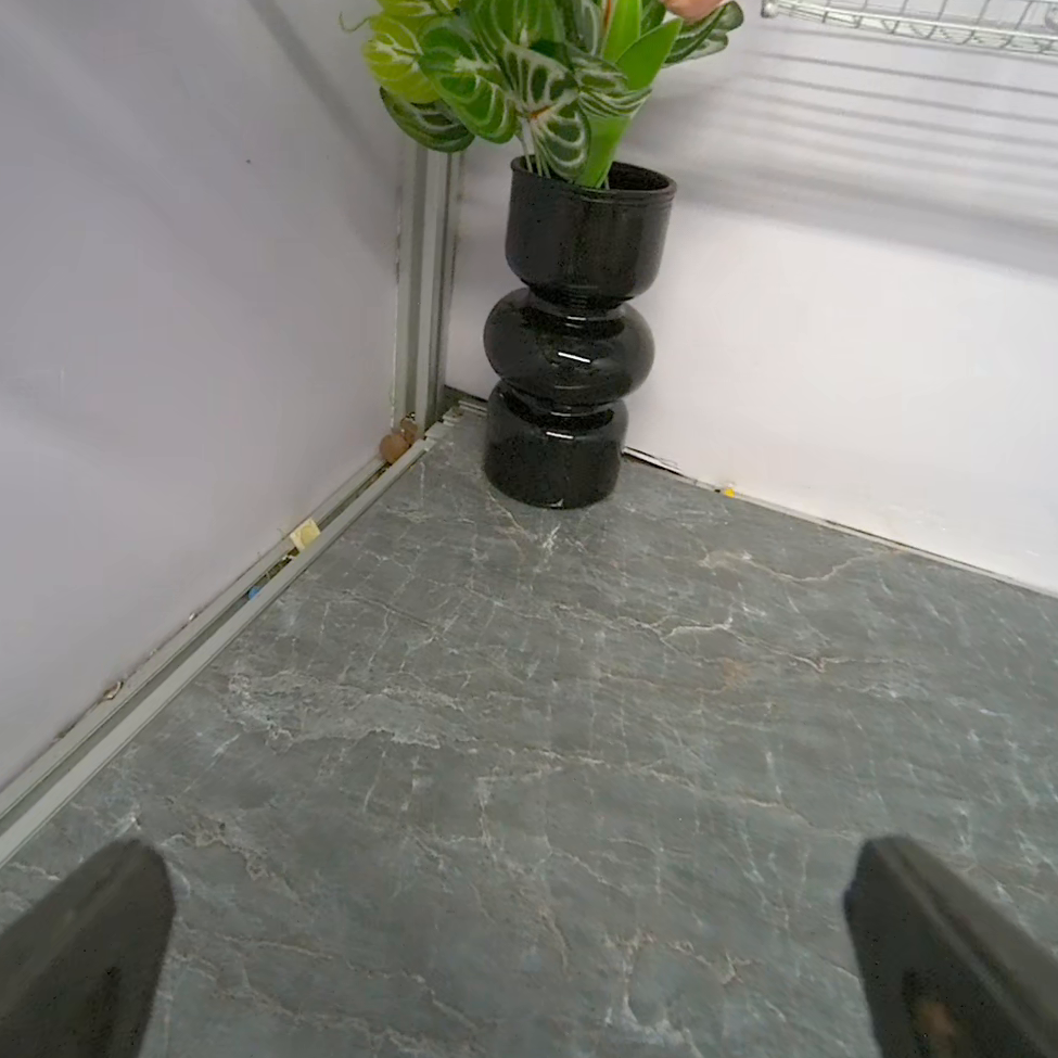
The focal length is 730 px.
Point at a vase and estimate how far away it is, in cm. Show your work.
Location: (568, 339)
Opposite edges: (547, 507), (589, 187)
Size in the image = √((589 - 547)² + (507 - 187)²) = 323 px
True size ≈ 17.8 cm
Distance from the camera = focal length · true size / size in the image = 730 · 17.8 / 323 = 40.2 cm
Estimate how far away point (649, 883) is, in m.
0.268
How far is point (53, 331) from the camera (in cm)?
28.3
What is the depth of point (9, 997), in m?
0.073
